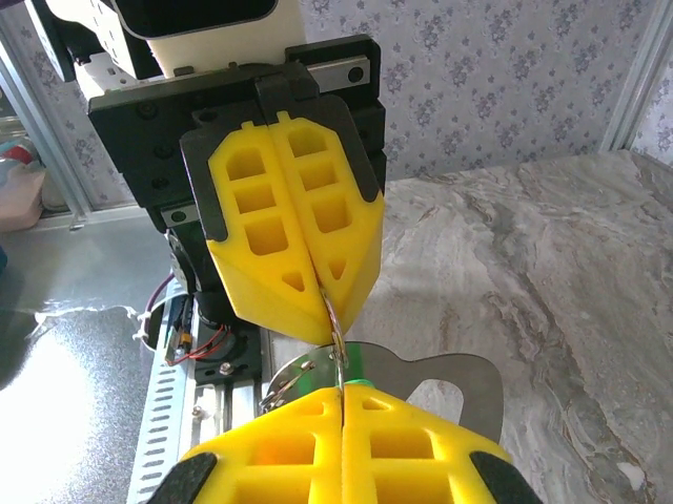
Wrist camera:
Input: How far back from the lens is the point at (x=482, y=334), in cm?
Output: 46.1cm
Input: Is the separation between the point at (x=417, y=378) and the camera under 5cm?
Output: no
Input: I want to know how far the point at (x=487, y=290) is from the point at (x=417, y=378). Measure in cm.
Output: 41.9cm
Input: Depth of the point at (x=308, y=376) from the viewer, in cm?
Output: 11.4cm
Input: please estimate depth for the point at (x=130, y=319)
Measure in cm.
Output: 50.4cm
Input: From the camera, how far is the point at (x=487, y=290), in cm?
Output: 51.3cm
